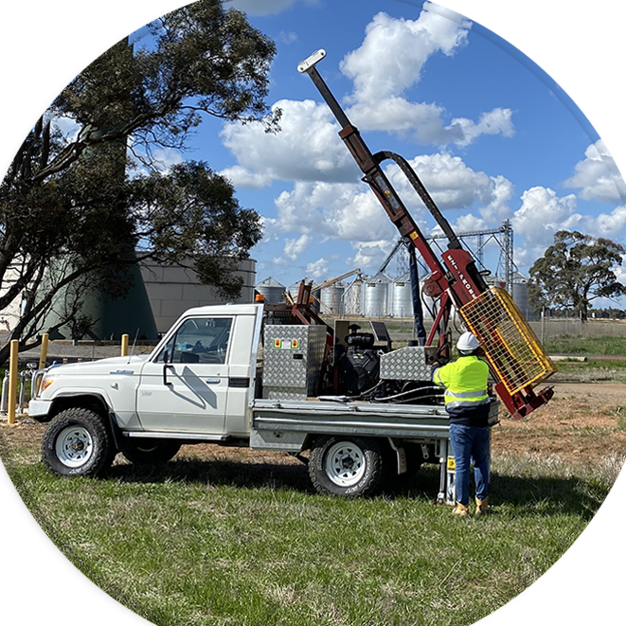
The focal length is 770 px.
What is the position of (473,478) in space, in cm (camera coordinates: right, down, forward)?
(155, 160, 742)

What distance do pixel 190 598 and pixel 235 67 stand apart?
3530 millimetres

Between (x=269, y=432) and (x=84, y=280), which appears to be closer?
(x=84, y=280)

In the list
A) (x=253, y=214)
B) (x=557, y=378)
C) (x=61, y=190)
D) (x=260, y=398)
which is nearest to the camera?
(x=253, y=214)

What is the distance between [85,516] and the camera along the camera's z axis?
18.0 ft

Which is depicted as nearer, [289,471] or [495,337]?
[495,337]

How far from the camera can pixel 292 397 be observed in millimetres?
6898

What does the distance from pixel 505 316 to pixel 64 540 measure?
12.1 ft

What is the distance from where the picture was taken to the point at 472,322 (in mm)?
6428

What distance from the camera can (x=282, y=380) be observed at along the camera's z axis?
22.6 feet

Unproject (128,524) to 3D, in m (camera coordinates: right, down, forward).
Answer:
(-1.28, 1.46, 5.32)

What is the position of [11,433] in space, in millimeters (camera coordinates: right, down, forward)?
(-2808, 1122, 7173)

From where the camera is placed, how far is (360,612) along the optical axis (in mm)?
3941

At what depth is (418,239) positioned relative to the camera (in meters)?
6.17

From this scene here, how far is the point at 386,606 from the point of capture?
13.1ft

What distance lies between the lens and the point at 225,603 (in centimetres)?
405

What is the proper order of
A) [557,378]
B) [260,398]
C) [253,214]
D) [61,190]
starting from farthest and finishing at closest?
[557,378]
[260,398]
[61,190]
[253,214]

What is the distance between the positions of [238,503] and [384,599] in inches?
95.6

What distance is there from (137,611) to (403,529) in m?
2.14

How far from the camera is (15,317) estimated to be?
592 cm

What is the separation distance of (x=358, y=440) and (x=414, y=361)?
2.94 ft

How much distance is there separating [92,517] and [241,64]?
3.37 meters

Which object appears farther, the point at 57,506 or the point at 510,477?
the point at 510,477
